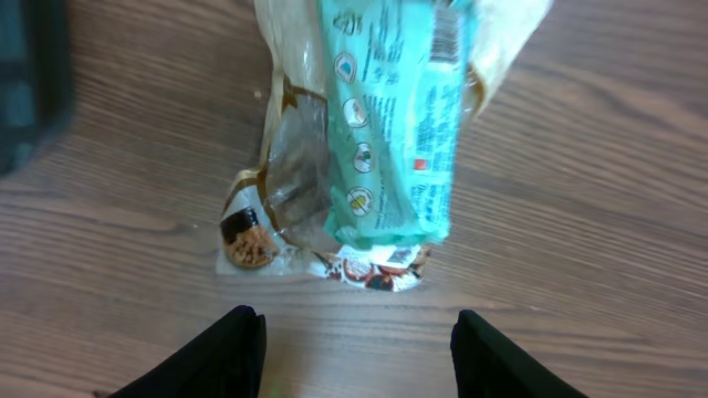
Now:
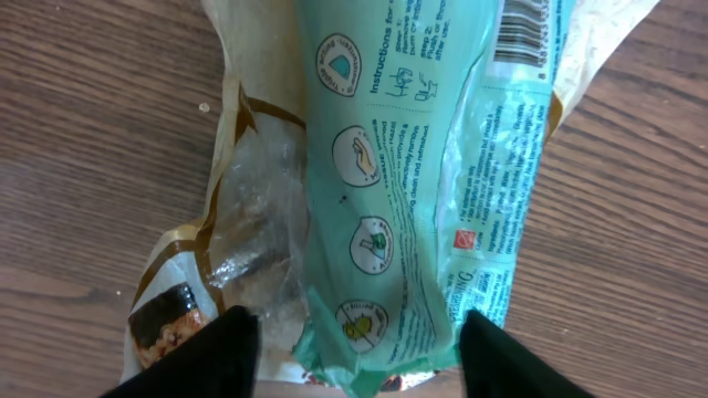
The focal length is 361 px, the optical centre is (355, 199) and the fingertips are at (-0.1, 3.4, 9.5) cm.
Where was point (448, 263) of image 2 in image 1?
[411, 179]
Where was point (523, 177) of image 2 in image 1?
[450, 126]
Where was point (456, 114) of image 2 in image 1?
[411, 91]
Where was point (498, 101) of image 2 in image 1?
[433, 83]
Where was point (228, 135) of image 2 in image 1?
[276, 110]
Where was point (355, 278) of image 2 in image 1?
[355, 175]
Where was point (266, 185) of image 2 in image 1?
[300, 141]
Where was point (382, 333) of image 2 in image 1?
[370, 206]
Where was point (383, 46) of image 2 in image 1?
[367, 57]
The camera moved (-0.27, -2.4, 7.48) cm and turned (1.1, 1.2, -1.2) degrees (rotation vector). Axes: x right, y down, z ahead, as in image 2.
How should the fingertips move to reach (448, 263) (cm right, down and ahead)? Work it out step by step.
Same point in image 1: (411, 179)
Lens distortion: small
With the camera's turn undone = (411, 179) rotated by (-1.1, -1.2, 1.2) degrees = (404, 187)
Parallax in y = 187 - 263 = -76 px
Pixels from centre = 187 - 199 = -12 px
Depth = (focal length · move down - pixels from centre · move ahead) / parallax = (361 · (-2.4) - (-12) · 7.48) / (-76) = (-866.4 - (-89.76)) / (-76) = -776.64 / (-76) = 10.2 cm
Right of the camera = (x - centre x) · depth / focal length = (448 - 355) · 10.2 / 361 = 2.6 cm
Down from the camera = (y - centre y) · depth / focal length = (263 - 199) · 10.2 / 361 = 1.8 cm
From the fingertips = (right, down, depth) - fingertips = (2.6, 1.8, 10.2) - (-0.1, 3.4, 9.5) = (2.7, -1.6, 0.7) cm
If I closed now, would that point be between the fingertips? maybe
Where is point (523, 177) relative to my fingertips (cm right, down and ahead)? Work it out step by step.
Same point in image 1: (450, 126)
Lens distortion: small
With the camera's turn undone = (450, 126) rotated by (-1.1, -1.2, 1.2) degrees = (443, 135)
Parallax in x = 443 - 523 = -80 px
Pixels from centre = 443 - 355 = 88 px
Depth = (focal length · move right - pixels from centre · move ahead) / parallax = (361 · (-0.27) - 88 · 7.48) / (-80) = (-97.47 - 658.24) / (-80) = -755.71 / (-80) = 9.4 cm
Right of the camera = (x - centre x) · depth / focal length = (523 - 355) · 9.4 / 361 = 4.4 cm
Down from the camera = (y - centre y) · depth / focal length = (177 - 199) · 9.4 / 361 = -0.6 cm
From the fingertips = (right, down, depth) - fingertips = (4.4, -0.6, 9.4) - (-0.1, 3.4, 9.5) = (4.5, -4.0, -0.1) cm
If I closed now, would that point be between the fingertips? no
